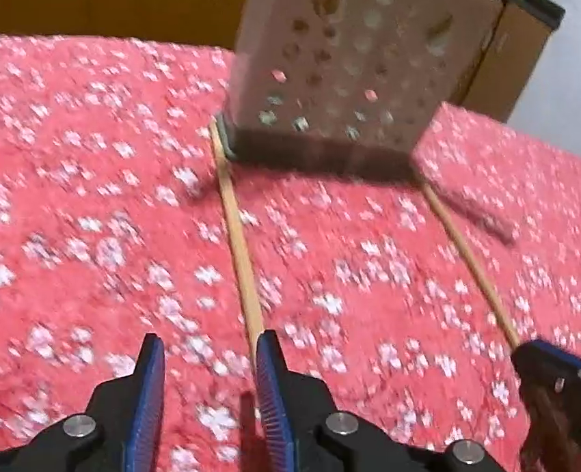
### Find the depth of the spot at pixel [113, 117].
23.9 cm.

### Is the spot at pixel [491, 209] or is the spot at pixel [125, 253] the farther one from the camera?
The spot at pixel [491, 209].

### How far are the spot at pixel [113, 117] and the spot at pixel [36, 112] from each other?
5.1 cm.

